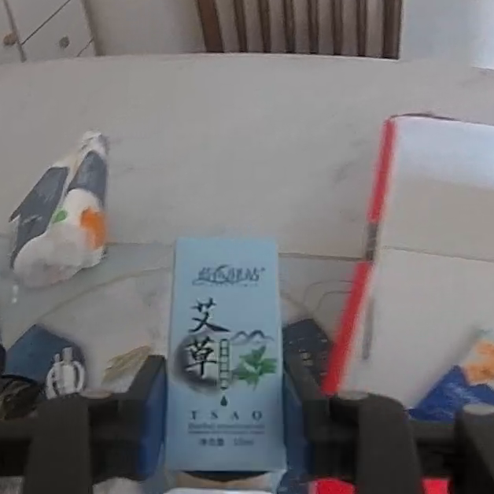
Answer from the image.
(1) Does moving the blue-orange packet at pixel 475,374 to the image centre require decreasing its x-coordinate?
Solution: yes
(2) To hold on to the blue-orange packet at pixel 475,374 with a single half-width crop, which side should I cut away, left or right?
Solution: left
